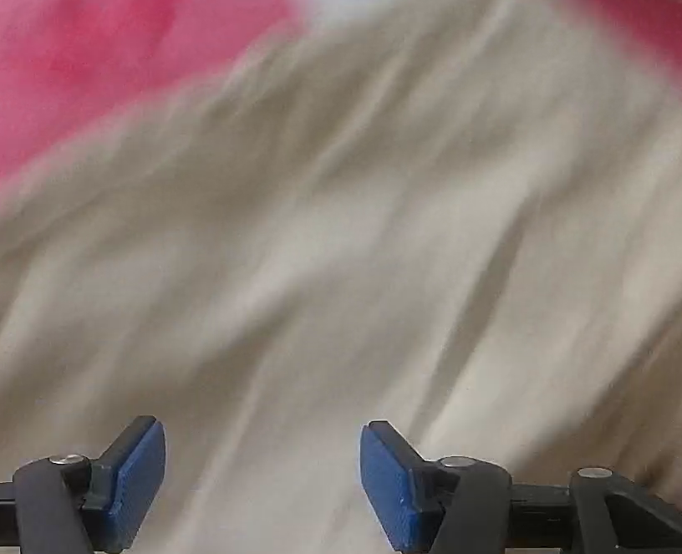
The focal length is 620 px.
<question>Who's closer to the camera, the spot at <57, 375> or the spot at <448, 216>?
1. the spot at <448, 216>
2. the spot at <57, 375></question>
<answer>2.</answer>
<question>Can you estimate how far the beige garment at <302, 205> is from the spot at <544, 155>?
1. 4.3 in
2. 8.0 in</question>
<answer>1.</answer>
<question>Compare the spot at <309, 362> with the spot at <584, 144>: which one is closer to the camera?
1. the spot at <309, 362>
2. the spot at <584, 144></question>
<answer>1.</answer>
<question>Where along the depth axis is the beige garment at <302, 205>, counting from the camera?
1. 9.2 in
2. 5.9 in
3. 14.3 in</question>
<answer>1.</answer>
<question>Quick sanity check: the spot at <544, 155> more than 6.9 in out from the camera?
1. Yes
2. No</question>
<answer>1.</answer>
<question>what depth is the spot at <351, 243> at
1. 8.9 in
2. 19.4 in
3. 42.3 in</question>
<answer>1.</answer>
<question>How far is the spot at <334, 244> from me, looking through this camera?
1. 8.8 in
2. 17.9 in</question>
<answer>1.</answer>
